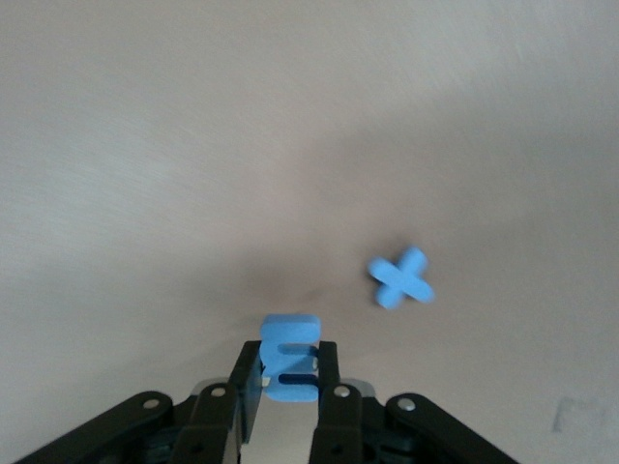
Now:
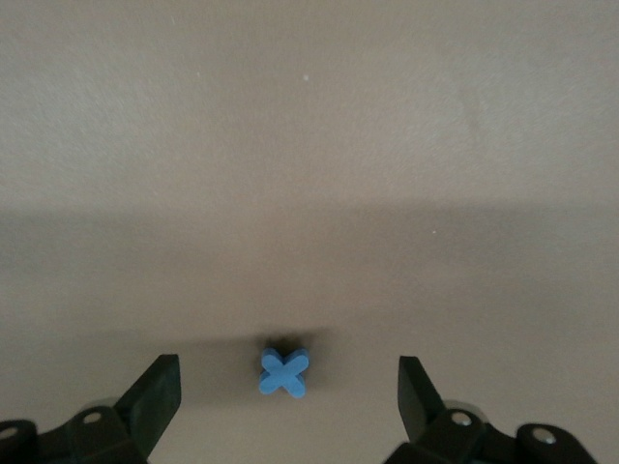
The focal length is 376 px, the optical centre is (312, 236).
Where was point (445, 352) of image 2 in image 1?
[583, 194]
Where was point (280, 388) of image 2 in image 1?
[403, 295]
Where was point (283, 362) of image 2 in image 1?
[397, 267]
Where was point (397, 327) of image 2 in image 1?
[513, 184]
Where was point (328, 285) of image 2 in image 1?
[415, 165]
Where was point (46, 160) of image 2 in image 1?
[85, 145]
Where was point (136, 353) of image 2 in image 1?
[242, 310]
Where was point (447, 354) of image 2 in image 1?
[586, 195]
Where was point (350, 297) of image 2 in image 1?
[445, 169]
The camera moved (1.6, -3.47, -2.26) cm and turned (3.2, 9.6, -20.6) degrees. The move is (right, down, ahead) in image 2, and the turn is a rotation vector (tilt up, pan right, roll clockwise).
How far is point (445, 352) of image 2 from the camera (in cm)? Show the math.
In image 1: (583, 194)
Lens distortion: small
Without the rotation = (583, 194) rotated by (-3.2, -9.6, 20.6) degrees = (493, 296)
Parallax in y = 296 - 352 = -56 px
Pixels from centre = 296 - 236 = 60 px
Depth = (focal length * move down - pixels from centre * move ahead) / parallax = (376 * (-3.47) - 60 * (-2.26)) / (-56) = (-1304.72 - (-135.6)) / (-56) = -1169.12 / (-56) = 20.9 cm
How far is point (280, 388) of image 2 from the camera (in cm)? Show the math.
In image 1: (403, 295)
Lens distortion: small
Without the rotation = (403, 295) rotated by (-3.2, -9.6, 20.6) degrees = (311, 332)
Parallax in y = 332 - 388 = -56 px
Pixels from centre = 332 - 236 = 96 px
Depth = (focal length * move down - pixels from centre * move ahead) / parallax = (376 * (-3.47) - 96 * (-2.26)) / (-56) = (-1304.72 - (-216.96)) / (-56) = -1087.76 / (-56) = 19.4 cm
